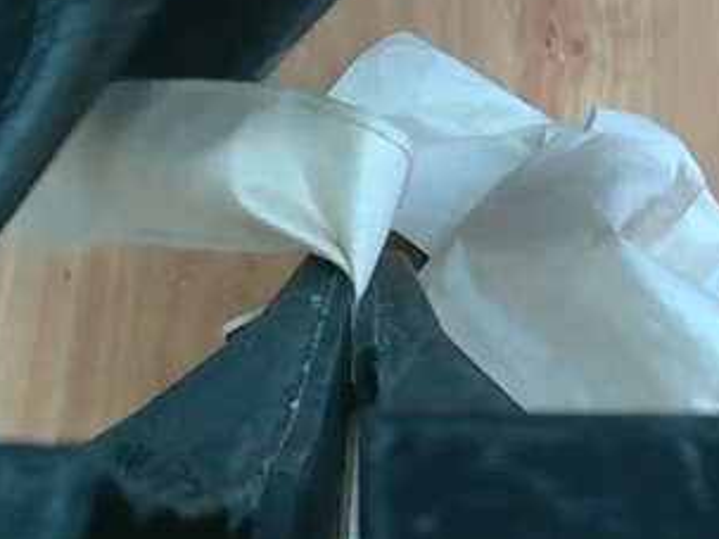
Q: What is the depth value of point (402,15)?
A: 12.8 in
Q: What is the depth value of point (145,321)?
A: 11.1 in
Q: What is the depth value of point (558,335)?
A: 7.0 in
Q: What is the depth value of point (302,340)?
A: 4.2 in
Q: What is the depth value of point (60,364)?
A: 10.7 in
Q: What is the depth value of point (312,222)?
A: 5.2 in
